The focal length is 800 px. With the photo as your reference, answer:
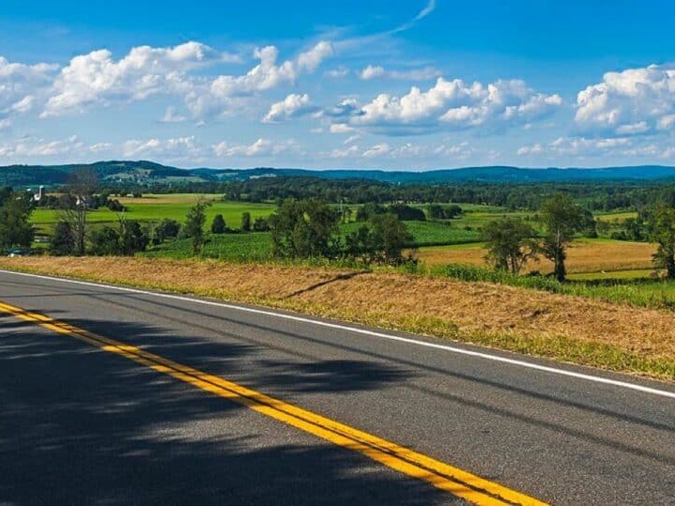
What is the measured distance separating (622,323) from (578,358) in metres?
2.24

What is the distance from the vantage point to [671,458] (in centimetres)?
502

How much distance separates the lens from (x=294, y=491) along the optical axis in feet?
14.8

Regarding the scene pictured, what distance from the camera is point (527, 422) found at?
19.3 feet

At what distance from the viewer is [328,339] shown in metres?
10.2

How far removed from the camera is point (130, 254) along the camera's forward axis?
112 ft

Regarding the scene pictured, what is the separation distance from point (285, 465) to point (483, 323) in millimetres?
6992

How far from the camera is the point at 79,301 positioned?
16.2 m

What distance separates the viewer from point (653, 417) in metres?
6.05

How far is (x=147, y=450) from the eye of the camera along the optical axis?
5379 mm

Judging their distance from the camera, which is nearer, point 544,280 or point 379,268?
point 544,280

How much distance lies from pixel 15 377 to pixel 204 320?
4500 millimetres

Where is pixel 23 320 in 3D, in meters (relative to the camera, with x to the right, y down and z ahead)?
(-5.05, 1.09, 12.87)

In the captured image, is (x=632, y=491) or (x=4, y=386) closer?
(x=632, y=491)

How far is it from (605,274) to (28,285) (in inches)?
2628

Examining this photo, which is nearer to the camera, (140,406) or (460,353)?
(140,406)

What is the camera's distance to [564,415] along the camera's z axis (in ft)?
20.0

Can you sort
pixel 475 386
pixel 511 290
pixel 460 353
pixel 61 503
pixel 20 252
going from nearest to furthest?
pixel 61 503 → pixel 475 386 → pixel 460 353 → pixel 511 290 → pixel 20 252

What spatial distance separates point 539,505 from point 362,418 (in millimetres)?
2059

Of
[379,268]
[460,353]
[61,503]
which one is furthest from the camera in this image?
[379,268]

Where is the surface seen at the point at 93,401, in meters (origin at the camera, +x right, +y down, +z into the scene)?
(-2.09, 1.27, 6.84)

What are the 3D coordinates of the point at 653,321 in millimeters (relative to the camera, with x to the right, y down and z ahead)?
(4154, 900, 10424)

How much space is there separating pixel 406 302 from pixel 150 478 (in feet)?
31.6
